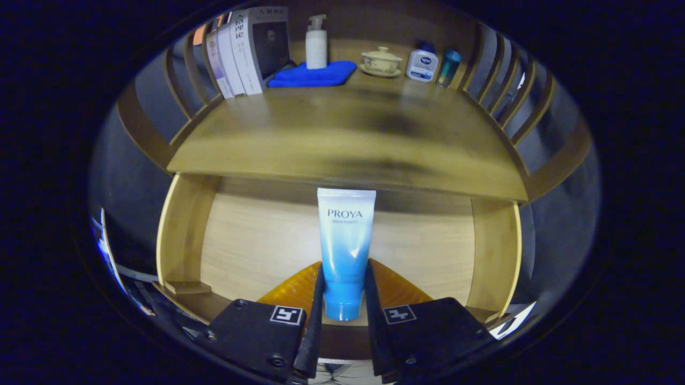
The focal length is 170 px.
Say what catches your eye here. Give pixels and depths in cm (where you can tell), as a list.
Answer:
- lidded teacup (381, 60)
- white jar (422, 64)
- blue folded cloth (316, 75): 21.7 cm
- white pump bottle (316, 43)
- open wooden drawer (182, 235)
- white-to-blue cosmetic tube (344, 243)

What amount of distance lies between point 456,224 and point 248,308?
0.31m

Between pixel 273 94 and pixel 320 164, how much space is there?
197 millimetres

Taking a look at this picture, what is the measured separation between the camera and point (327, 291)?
0.369 ft

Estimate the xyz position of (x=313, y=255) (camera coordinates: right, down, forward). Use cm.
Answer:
(-4.8, 9.8, 22.6)

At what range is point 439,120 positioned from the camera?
0.20 m

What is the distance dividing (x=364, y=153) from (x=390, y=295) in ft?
0.45

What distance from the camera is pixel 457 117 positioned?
0.691 feet

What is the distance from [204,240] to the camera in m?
0.22

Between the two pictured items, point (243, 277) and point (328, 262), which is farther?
point (243, 277)

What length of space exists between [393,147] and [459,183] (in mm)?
83

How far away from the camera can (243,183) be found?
271 mm

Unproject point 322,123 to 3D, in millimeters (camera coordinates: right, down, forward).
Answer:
(-29, -94, 180)

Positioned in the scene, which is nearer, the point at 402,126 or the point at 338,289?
the point at 338,289

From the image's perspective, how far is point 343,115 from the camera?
0.19 meters

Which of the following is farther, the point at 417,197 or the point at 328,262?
the point at 417,197

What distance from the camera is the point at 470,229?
9.68 inches

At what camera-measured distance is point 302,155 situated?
15.7cm
